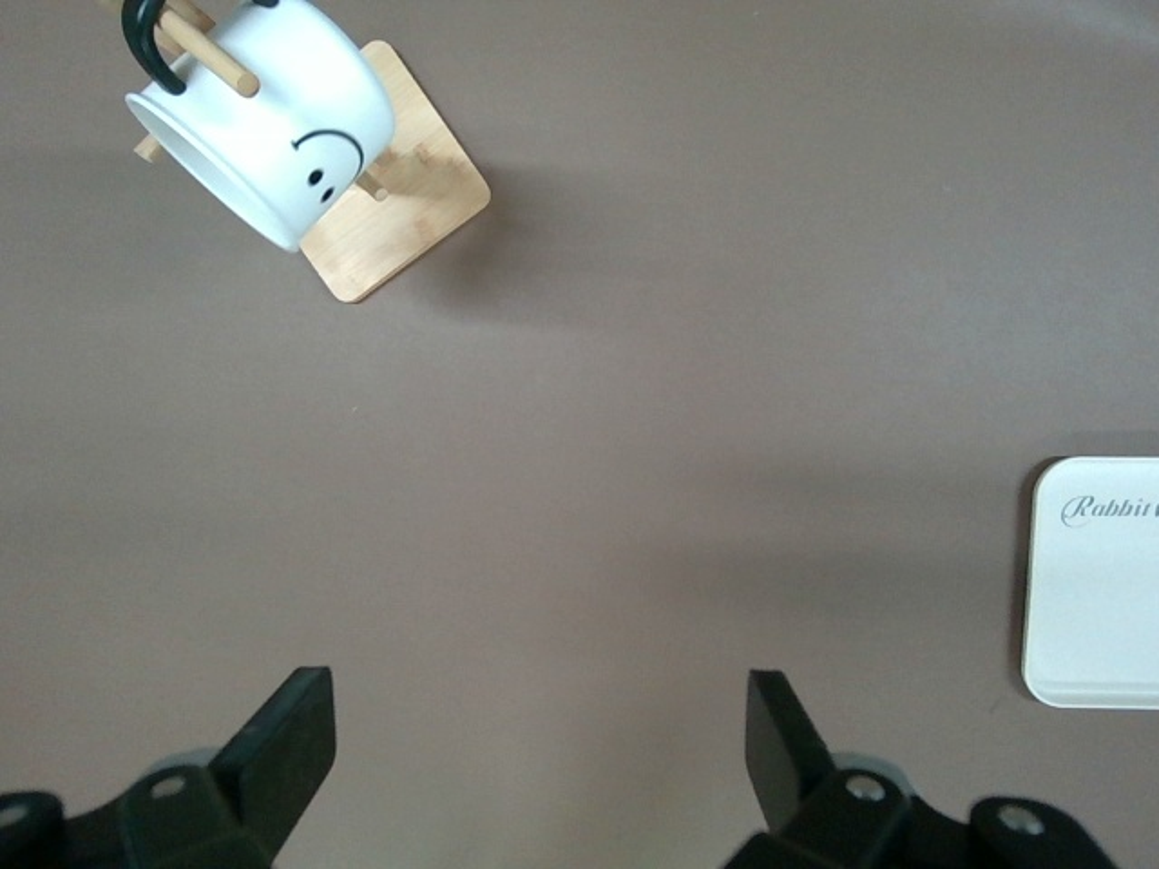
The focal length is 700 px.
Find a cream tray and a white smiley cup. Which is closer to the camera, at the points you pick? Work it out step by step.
Cream tray: pixel (1089, 616), depth: about 60.5 cm
White smiley cup: pixel (272, 127), depth: about 30.9 cm
Comparison: 30.9 < 60.5
Answer: white smiley cup
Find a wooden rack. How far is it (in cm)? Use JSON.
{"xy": [408, 210], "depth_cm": 58.6}
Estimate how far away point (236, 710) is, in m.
0.647
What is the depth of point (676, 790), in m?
0.639
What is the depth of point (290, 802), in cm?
13.0
